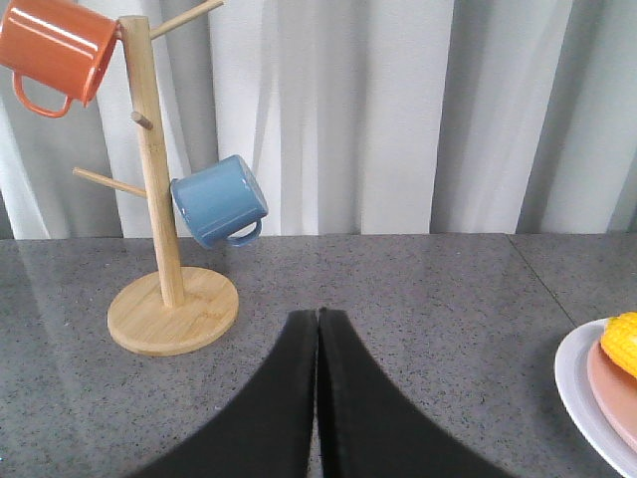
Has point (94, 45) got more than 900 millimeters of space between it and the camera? No
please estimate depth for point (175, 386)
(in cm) 43.9 centimeters
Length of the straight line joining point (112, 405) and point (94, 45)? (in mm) 291 millimeters
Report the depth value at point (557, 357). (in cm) 43.2 centimeters
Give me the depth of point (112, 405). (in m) 0.420 meters
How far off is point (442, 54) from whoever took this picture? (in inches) 21.6 inches
